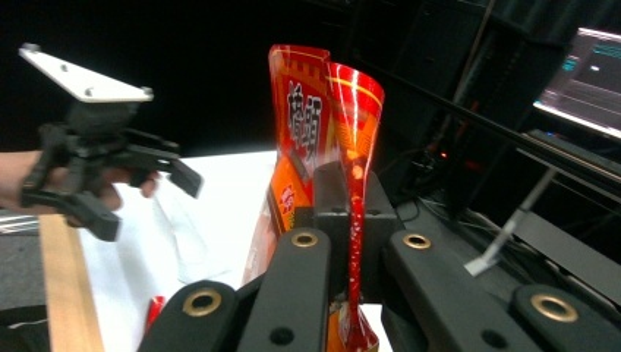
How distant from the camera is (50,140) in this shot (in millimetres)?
271

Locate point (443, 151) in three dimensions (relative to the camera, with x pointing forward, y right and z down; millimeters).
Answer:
(2143, 897, -160)

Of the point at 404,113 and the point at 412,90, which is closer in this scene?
the point at 412,90

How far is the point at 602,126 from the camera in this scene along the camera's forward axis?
129.9 centimetres

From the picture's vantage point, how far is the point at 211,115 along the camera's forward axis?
4.874 feet

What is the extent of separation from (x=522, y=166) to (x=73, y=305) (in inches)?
82.49

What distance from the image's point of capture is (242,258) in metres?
0.487

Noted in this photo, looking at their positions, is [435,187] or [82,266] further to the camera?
[435,187]

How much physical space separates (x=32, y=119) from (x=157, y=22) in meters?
0.572

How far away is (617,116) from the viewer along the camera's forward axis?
1266mm

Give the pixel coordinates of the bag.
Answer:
[308, 125]

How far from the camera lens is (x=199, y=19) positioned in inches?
49.06

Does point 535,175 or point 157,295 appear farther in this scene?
point 535,175

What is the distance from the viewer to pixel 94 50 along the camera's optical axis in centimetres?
112.3

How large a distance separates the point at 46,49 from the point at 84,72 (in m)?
1.089

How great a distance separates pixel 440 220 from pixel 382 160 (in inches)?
23.22

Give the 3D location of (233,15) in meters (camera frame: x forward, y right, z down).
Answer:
(1.307, -0.314, -0.660)

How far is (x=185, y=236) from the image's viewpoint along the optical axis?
0.489 meters
